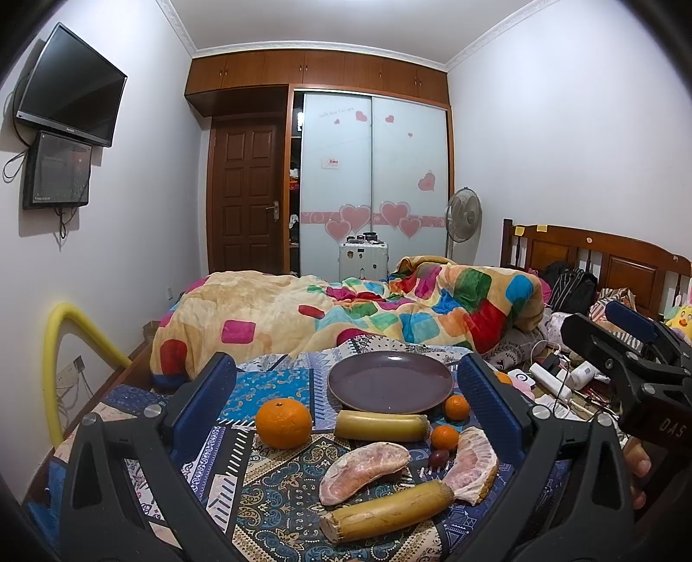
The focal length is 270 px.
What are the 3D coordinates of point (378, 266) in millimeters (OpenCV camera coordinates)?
(231, -89, 1936)

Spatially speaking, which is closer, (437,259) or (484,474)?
(484,474)

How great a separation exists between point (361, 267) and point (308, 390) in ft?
5.176

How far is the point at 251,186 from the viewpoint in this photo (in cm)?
255.9

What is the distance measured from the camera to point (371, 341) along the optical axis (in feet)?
1.994

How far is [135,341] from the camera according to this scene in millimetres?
1257

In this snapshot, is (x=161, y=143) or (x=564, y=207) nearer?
(x=564, y=207)

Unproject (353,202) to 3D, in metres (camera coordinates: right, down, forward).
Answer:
(0.055, -0.647, 2.211)

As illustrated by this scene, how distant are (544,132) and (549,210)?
20.19 inches

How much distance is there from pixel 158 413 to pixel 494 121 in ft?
7.582

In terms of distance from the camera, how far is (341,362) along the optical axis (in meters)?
0.442

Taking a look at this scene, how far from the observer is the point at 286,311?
0.760 m

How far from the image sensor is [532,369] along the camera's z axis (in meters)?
0.638

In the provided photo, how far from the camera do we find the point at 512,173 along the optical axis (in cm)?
151.6

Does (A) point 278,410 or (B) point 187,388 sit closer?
(B) point 187,388

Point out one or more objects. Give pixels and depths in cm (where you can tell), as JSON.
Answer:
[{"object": "empty purple plate", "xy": [390, 380], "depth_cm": 40.6}, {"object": "yellow foam tube", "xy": [50, 354]}]

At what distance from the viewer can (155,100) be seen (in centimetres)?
122.0

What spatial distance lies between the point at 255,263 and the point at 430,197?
189.1cm
